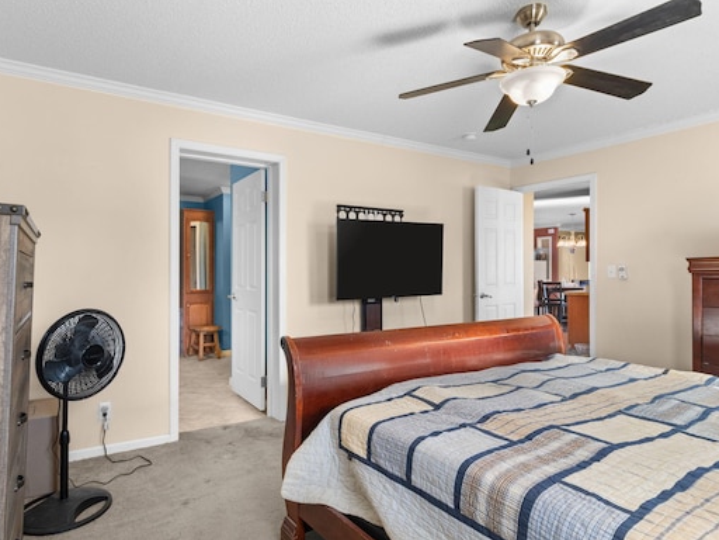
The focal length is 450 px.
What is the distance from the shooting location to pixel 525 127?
13.0 ft

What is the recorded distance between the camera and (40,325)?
103 inches

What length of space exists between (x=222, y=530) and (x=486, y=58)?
2.78 meters

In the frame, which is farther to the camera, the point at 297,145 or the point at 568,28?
the point at 297,145

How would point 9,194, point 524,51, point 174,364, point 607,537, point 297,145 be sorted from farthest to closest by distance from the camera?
point 297,145, point 174,364, point 9,194, point 524,51, point 607,537

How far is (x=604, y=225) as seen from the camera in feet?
14.2

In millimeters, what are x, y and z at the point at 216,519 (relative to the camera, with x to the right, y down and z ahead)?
(-678, 1180, 2079)

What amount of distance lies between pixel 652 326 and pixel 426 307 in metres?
1.87

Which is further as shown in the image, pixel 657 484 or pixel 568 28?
pixel 568 28

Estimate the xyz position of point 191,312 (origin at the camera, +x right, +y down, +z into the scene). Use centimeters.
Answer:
(-236, 60, 618)

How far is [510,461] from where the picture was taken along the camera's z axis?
3.94ft

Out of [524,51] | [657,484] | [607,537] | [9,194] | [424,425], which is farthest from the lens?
[9,194]

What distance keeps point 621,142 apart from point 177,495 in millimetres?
4403

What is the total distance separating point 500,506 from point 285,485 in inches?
35.9

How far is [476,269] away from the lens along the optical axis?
4674 millimetres

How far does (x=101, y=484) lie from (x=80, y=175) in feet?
6.08

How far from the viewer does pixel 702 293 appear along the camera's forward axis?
10.3 feet

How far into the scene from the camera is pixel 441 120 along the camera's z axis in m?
3.72

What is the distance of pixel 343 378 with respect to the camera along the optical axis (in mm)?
1885

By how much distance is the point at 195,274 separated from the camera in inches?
247

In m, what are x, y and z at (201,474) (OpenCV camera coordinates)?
(-0.92, 1.18, 2.55)

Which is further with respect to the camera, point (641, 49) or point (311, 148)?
point (311, 148)

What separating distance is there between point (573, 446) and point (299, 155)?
2.98 m
